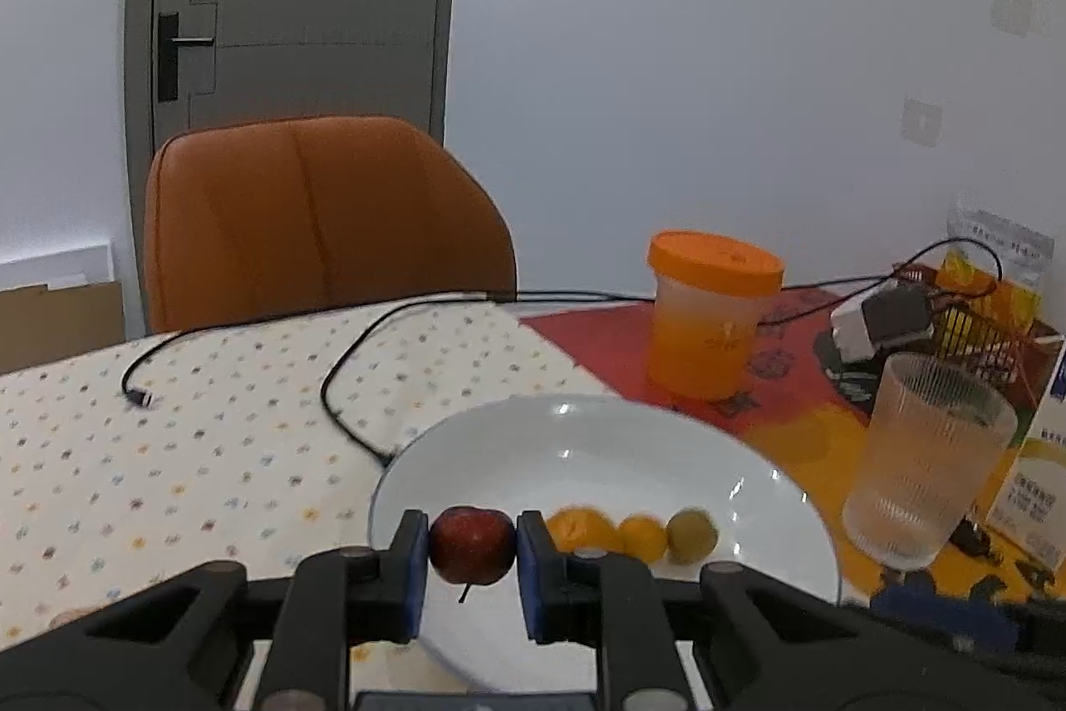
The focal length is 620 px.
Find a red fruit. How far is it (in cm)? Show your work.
Location: (470, 538)
Endpoints: (472, 507), (472, 583)
Span in pixels = 583 - 507 = 76 px
Real span ~ 1.8 cm
Depth = focal length * real span / span in pixels = 620 * 1.8 / 76 = 14.7 cm
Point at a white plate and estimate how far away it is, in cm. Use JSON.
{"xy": [613, 456], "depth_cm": 33.1}
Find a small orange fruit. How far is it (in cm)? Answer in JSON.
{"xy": [641, 530], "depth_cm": 25.9}
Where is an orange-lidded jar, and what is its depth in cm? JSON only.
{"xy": [714, 283], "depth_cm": 39.0}
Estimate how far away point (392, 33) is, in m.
1.509
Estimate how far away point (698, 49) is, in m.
0.869
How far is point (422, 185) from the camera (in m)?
0.735
